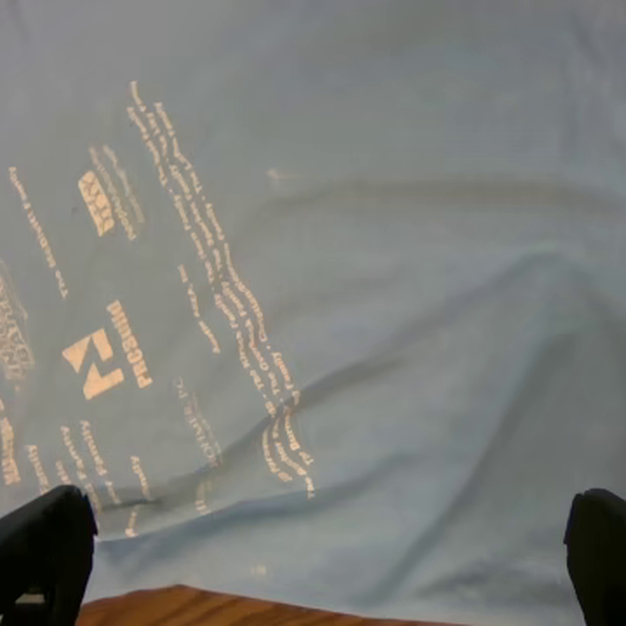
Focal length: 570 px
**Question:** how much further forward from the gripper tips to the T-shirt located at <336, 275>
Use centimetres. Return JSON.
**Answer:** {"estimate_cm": 18}

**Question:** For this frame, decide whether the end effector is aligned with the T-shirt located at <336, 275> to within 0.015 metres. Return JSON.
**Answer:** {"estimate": false}

